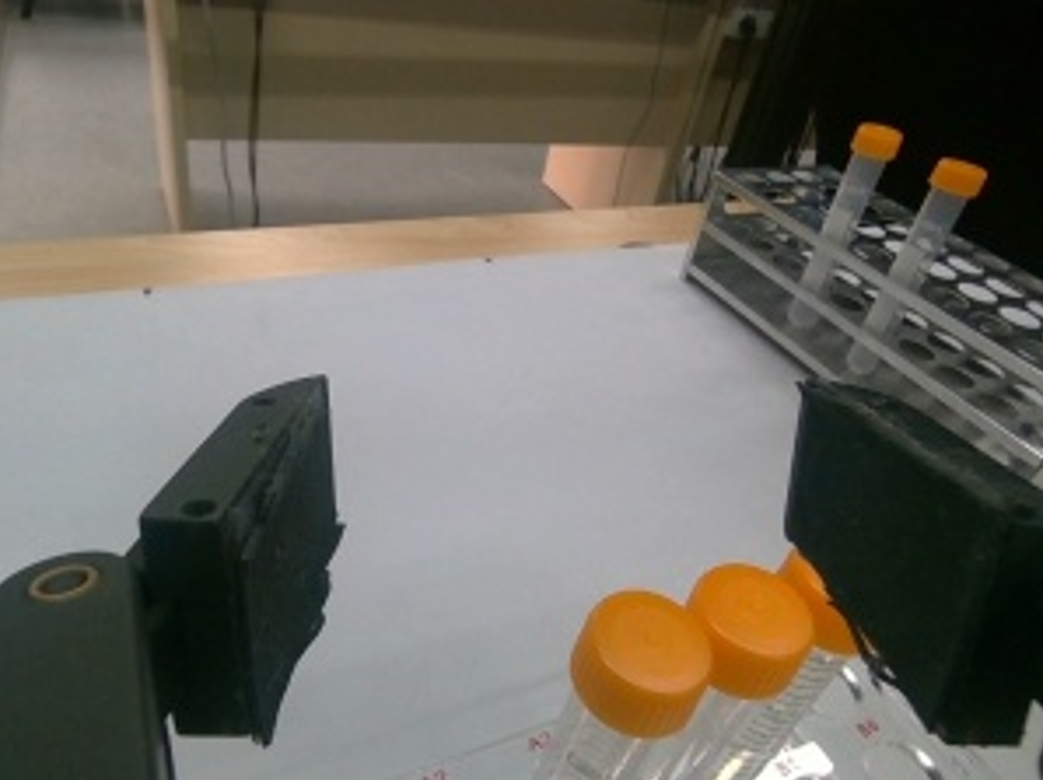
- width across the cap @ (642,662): 20 mm
